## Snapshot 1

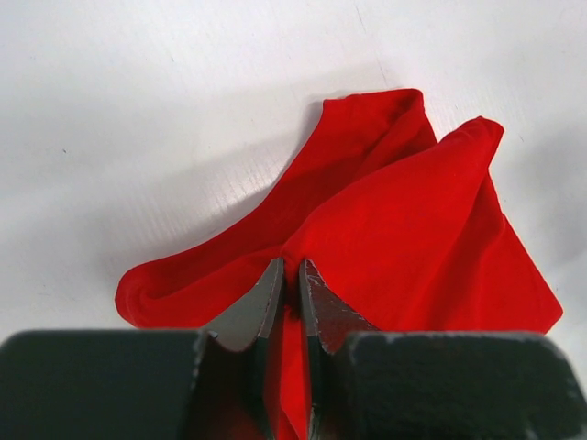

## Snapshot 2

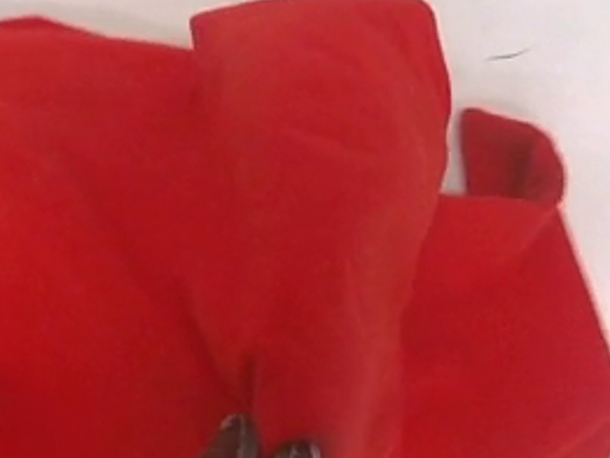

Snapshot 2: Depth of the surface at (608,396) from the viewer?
347 mm
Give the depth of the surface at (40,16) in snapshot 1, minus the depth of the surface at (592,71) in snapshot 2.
-178 mm
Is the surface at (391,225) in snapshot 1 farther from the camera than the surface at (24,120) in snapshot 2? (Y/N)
N
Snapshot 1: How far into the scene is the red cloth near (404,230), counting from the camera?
186 mm
